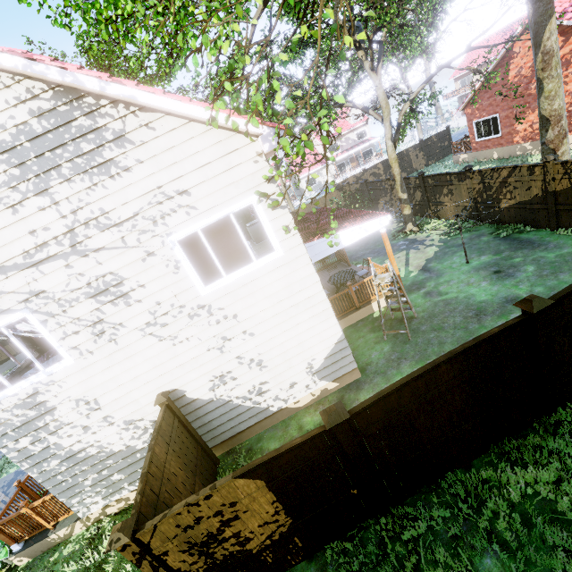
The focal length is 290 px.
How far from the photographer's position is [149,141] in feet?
17.1

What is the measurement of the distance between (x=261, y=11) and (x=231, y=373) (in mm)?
7288

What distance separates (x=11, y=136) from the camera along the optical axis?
4.77m

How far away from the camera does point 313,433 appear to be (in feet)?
13.4

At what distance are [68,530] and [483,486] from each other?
377 inches

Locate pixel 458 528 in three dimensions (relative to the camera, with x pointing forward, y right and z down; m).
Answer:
(4.35, 2.63, 3.69)

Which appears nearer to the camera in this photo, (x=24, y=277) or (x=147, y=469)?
(x=147, y=469)

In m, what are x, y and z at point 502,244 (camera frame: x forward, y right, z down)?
(10.50, 7.96, -1.53)

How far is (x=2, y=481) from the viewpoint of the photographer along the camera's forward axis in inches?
447

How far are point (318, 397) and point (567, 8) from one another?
21183 mm

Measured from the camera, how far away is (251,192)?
5.85m

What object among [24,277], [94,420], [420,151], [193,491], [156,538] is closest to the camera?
[156,538]

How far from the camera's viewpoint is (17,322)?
576 centimetres

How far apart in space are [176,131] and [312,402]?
7.05 metres

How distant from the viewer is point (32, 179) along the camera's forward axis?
16.4ft

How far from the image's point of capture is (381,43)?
12422mm

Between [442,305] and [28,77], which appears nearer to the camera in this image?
[28,77]

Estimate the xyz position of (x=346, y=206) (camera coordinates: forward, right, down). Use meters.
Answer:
(22.69, 4.79, -6.35)

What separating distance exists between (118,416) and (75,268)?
140 inches

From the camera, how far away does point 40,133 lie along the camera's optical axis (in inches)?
190

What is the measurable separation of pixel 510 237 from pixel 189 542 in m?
13.0

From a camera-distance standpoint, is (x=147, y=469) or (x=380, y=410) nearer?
(x=380, y=410)

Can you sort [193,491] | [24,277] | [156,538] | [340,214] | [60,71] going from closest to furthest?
1. [156,538]
2. [60,71]
3. [24,277]
4. [193,491]
5. [340,214]
